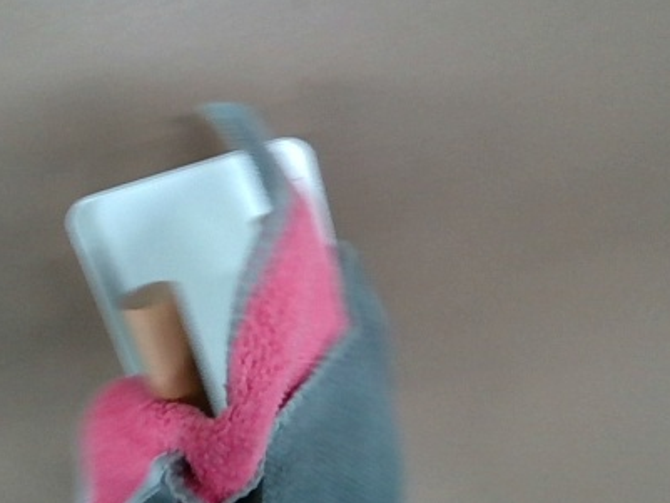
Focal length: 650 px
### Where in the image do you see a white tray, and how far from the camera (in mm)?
x=166, y=231, 275 millimeters

